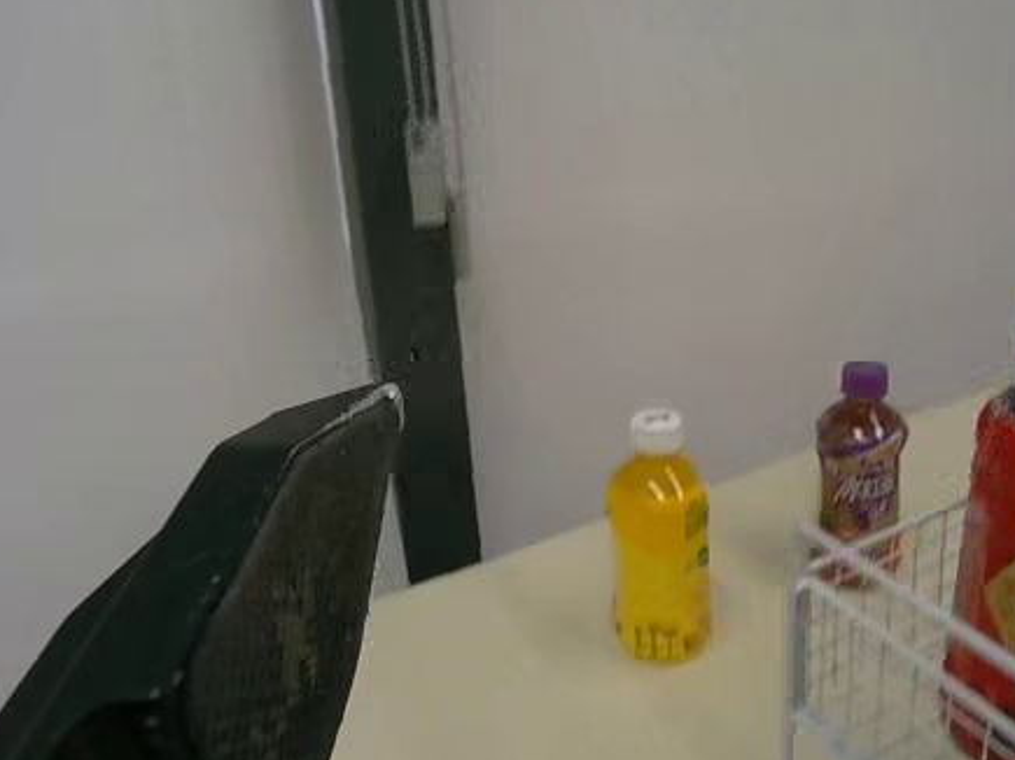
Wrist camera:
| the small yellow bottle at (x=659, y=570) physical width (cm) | 5.4 |
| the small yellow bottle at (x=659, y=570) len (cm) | 15.4 |
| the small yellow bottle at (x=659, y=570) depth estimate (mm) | 523 |
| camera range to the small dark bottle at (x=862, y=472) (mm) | 580 |
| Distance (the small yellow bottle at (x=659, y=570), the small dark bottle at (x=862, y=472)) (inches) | 5.9 |
